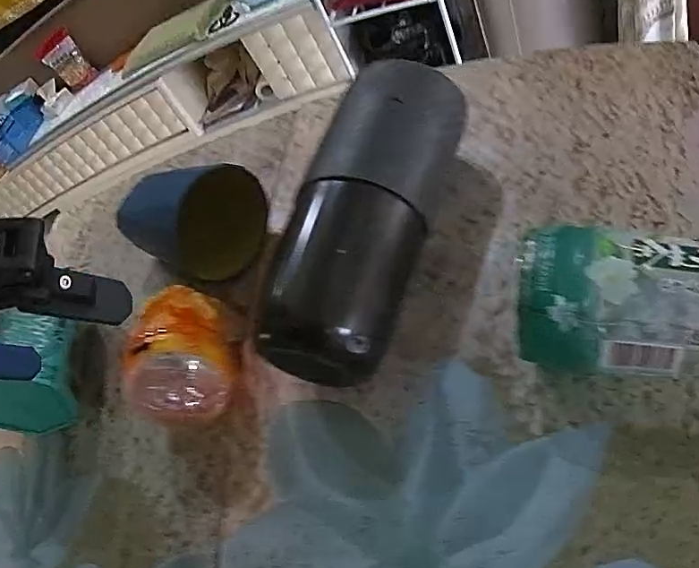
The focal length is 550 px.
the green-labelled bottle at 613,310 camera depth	19 cm
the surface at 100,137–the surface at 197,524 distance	201 cm
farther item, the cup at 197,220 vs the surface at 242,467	the cup at 197,220
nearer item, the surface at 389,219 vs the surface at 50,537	the surface at 389,219
